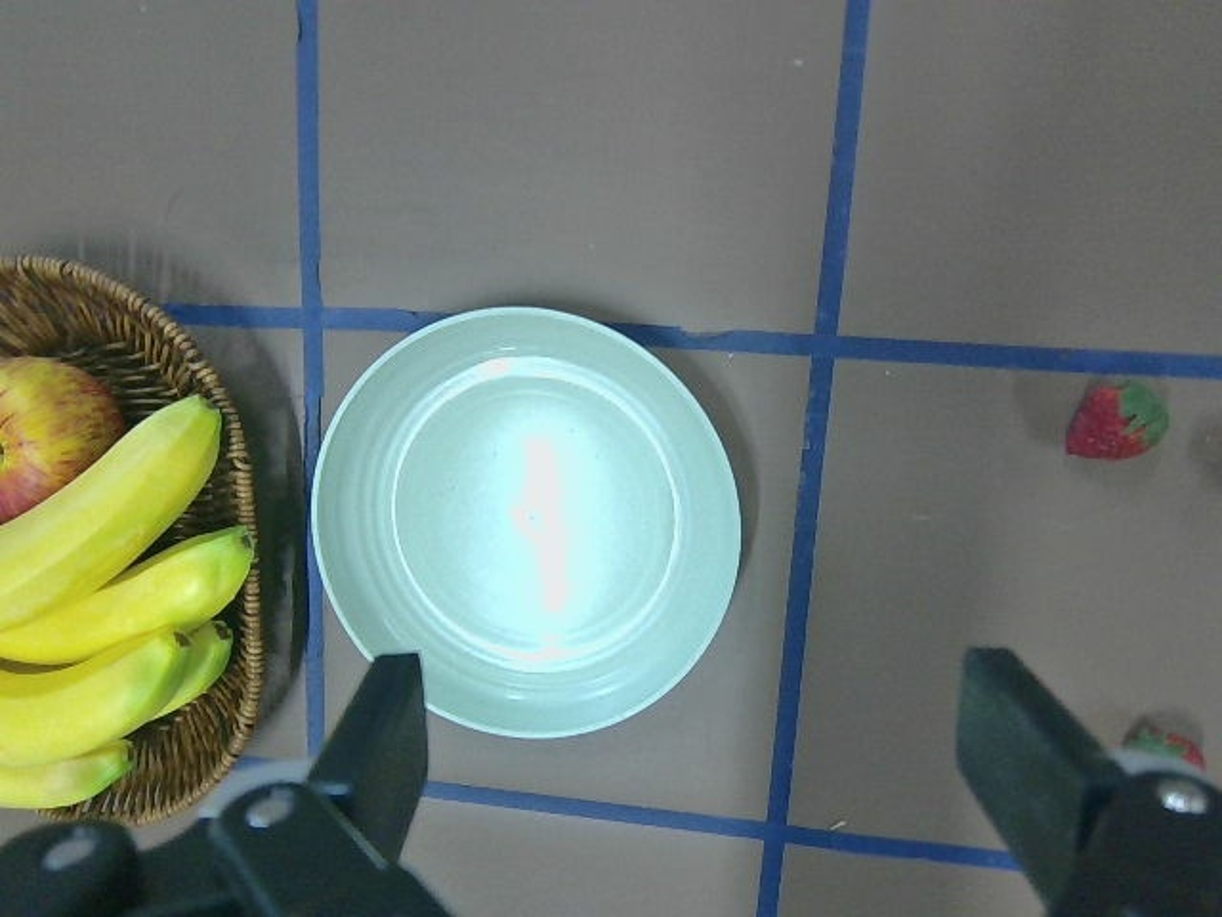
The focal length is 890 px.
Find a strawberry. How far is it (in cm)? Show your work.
Position in the image: (1117, 421)
Edges: (1116, 386), (1116, 459)
Apparent size = 459 − 386 = 73 px
Real size ≈ 3.0 cm
Depth = focal length × real size ÷ apparent size = 890 × 3.0 ÷ 73 = 36.6 cm
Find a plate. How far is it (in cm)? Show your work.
Position in the image: (524, 505)
Edges: (358, 384), (698, 658)
Apparent size = √((698 − 358)² + (658 − 384)²) = 437 px
Real size ≈ 19.5 cm
Depth = focal length × real size ÷ apparent size = 890 × 19.5 ÷ 437 = 39.7 cm
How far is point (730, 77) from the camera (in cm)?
37.5
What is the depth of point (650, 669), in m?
0.409
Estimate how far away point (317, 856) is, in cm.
9.1
